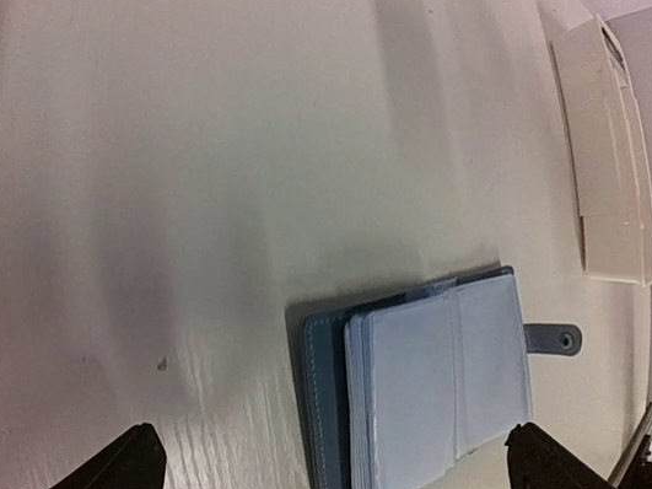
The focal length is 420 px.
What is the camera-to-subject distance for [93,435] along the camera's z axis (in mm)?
111

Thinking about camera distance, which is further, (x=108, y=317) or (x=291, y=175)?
(x=291, y=175)

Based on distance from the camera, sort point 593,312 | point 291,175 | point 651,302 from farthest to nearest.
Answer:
point 651,302, point 593,312, point 291,175

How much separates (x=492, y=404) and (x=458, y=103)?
18.0 cm

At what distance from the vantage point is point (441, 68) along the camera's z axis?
23.1cm

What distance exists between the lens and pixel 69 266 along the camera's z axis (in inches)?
4.44

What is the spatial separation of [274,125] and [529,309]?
0.728 feet

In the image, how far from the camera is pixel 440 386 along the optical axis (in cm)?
18.9

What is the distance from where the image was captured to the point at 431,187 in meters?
0.21

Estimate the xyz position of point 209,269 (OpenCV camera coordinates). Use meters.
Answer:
(-0.040, 0.009, 0.141)

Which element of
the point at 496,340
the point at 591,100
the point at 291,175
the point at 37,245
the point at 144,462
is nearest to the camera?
the point at 144,462

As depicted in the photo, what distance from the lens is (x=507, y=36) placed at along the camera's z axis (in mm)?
297

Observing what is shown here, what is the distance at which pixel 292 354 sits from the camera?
158mm

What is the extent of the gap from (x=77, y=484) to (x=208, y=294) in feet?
0.27

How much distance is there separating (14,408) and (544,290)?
32.9 centimetres

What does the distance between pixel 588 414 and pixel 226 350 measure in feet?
1.34

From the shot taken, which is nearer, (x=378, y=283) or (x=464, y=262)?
(x=378, y=283)

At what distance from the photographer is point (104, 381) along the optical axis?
0.12 meters

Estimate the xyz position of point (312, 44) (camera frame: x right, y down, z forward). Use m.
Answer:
(-0.006, -0.090, 0.175)

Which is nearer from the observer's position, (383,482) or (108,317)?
(108,317)

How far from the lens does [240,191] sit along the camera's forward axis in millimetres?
150

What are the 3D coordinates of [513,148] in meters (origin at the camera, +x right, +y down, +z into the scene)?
(0.135, -0.069, 0.276)

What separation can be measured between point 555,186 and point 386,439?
265mm
